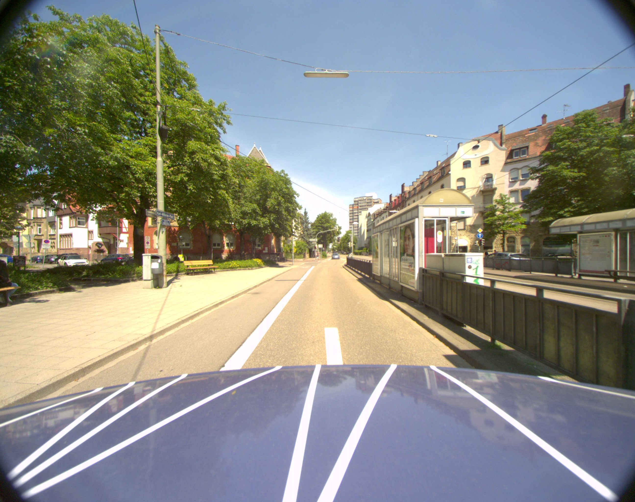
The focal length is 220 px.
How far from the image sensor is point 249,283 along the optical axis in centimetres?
1164

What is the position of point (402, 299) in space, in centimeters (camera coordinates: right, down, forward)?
(255, 140, 681)

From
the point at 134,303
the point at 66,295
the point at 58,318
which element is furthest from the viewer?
the point at 66,295

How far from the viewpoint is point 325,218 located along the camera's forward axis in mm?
61389

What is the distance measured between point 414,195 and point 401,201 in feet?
37.0

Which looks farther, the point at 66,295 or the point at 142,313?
the point at 66,295

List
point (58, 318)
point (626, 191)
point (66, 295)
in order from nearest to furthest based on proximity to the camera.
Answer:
point (58, 318), point (66, 295), point (626, 191)

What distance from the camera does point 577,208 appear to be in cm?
1823

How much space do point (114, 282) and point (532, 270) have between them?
70.9 ft

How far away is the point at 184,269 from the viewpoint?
13367mm

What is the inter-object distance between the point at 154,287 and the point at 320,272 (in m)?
11.5

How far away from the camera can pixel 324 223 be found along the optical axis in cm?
6132

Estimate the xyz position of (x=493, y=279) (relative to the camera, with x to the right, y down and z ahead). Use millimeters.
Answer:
(9935, 1473, 12673)

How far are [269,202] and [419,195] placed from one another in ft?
135

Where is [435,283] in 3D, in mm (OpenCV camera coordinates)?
(2536, 653, 4859)

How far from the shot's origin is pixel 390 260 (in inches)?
320

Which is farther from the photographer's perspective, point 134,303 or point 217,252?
point 217,252

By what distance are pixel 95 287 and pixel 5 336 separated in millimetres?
6473

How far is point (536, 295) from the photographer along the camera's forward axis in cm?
808

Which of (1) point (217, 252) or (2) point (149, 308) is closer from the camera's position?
(2) point (149, 308)

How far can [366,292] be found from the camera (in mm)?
8812

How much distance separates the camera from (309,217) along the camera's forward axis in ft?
189

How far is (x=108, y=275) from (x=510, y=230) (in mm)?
46647
